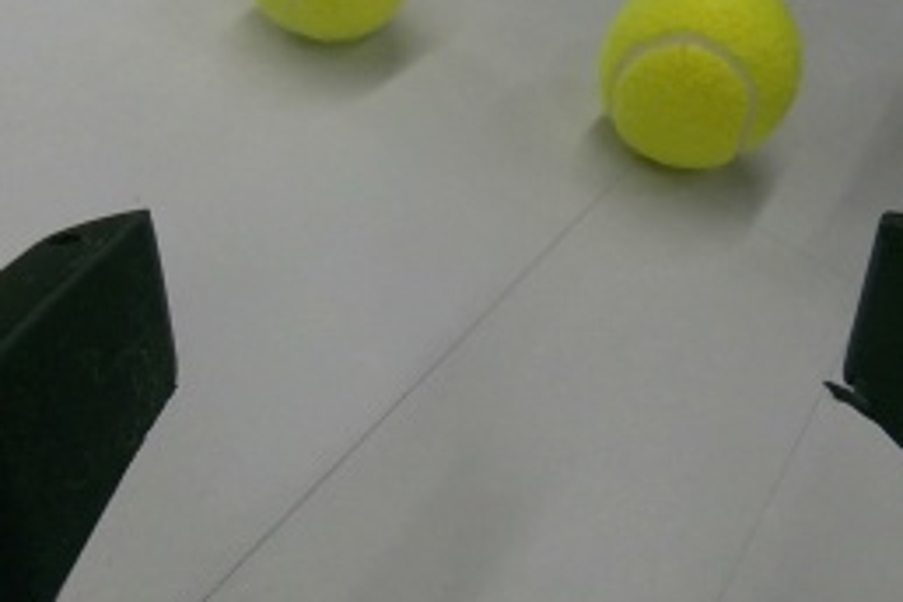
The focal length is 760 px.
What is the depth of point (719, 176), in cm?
28.2
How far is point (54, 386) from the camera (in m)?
0.07
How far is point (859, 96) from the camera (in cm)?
33.3
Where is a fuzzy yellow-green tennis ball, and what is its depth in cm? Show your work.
Pixel: (701, 54)
Edge pixels: (600, 66), (799, 66)
Size in the image = 799 - 600 = 199 px
Physical size ≈ 6.3 cm
Depth = focal length × physical size / size in the image = 760 × 6.3 / 199 = 24.1 cm
